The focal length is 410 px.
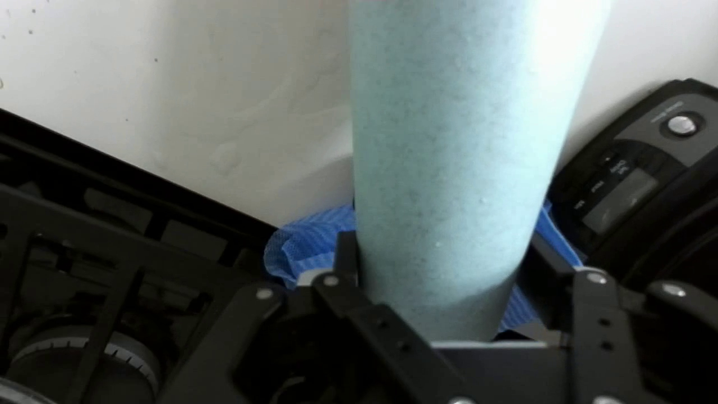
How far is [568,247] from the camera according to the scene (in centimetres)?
21.9

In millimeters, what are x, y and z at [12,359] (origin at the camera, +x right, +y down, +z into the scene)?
(-239, 106, 282)

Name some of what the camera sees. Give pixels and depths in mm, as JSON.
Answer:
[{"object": "cloth", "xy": [311, 242], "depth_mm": 234}]

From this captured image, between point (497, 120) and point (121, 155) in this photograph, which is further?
point (121, 155)

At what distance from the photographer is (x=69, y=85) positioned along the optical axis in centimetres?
19.8

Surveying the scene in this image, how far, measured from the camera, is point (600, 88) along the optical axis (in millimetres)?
226

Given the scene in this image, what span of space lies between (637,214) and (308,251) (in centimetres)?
17.4

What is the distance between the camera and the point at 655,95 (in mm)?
220

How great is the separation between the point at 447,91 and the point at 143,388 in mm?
343

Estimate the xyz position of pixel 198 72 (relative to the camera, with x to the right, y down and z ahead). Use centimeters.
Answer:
(-8.0, -6.5, 20.1)

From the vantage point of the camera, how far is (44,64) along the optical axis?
19.2 centimetres

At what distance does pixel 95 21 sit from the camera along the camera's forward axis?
0.184 metres

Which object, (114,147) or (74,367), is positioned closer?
(114,147)

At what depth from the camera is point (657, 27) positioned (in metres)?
0.212

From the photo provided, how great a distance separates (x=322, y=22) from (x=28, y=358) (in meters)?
0.299

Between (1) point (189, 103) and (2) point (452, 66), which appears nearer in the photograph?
(2) point (452, 66)

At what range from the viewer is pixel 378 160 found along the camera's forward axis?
0.371ft

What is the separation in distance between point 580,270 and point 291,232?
150 mm
